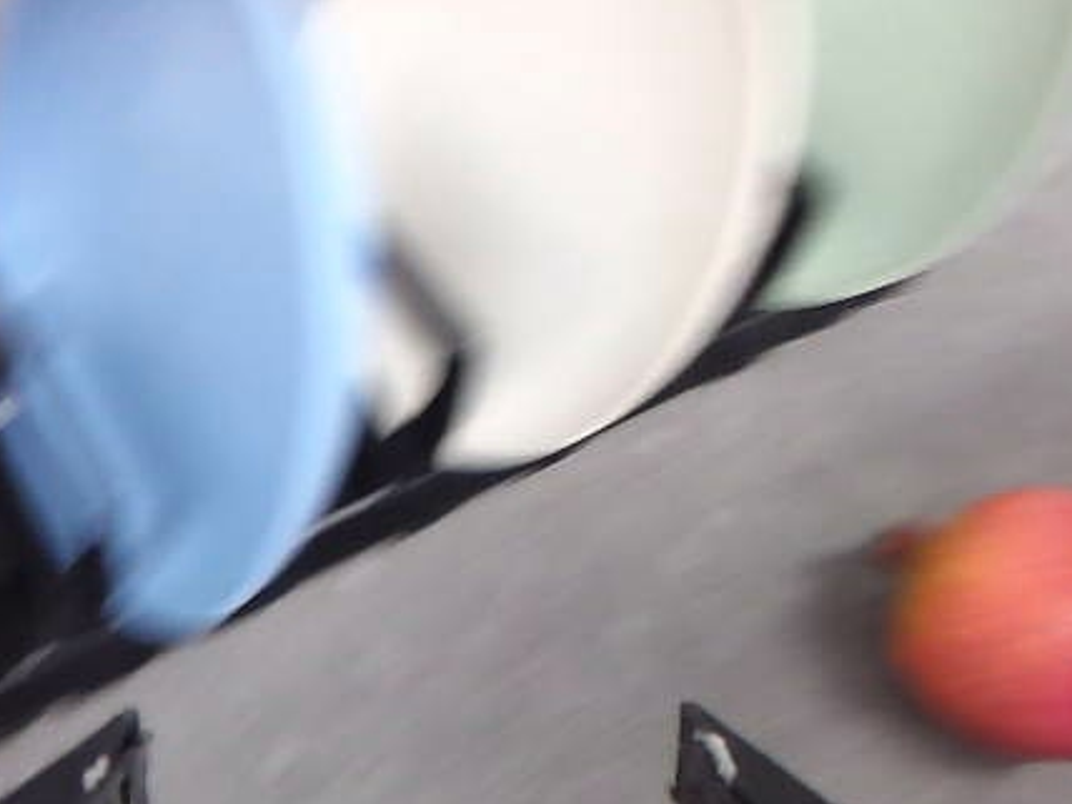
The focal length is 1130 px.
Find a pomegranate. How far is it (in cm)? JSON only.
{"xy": [1035, 637], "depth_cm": 32.2}
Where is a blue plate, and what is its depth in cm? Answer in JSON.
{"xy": [166, 221], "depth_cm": 36.3}
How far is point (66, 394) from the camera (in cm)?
37.5
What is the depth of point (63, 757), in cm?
11.4
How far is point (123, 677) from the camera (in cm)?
36.3
